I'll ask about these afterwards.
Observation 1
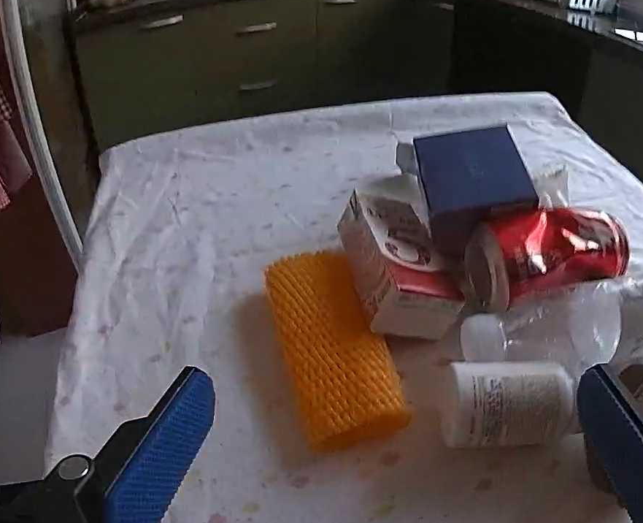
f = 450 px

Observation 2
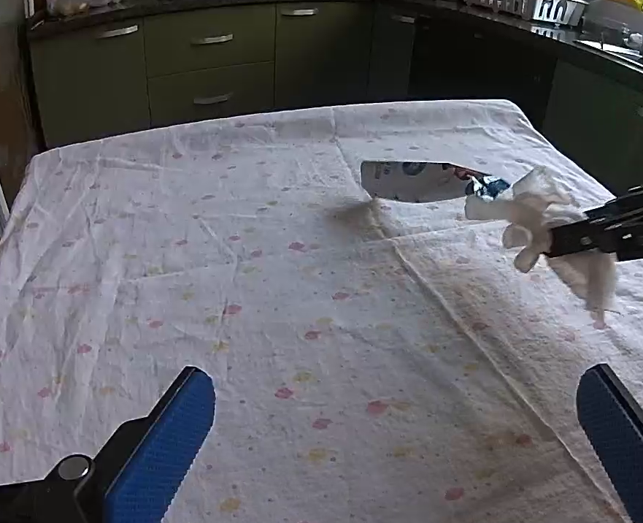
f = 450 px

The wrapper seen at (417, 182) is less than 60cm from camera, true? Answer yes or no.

Yes.

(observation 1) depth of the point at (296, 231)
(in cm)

38.6cm.

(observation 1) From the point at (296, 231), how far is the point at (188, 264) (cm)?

9.6cm.

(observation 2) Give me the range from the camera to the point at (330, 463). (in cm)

19.8cm.

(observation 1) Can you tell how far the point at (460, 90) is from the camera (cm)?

145.1cm.

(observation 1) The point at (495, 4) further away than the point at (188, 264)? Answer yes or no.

Yes.

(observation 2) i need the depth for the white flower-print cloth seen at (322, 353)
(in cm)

25.3cm.

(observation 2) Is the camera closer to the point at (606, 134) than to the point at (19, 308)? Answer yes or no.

No.

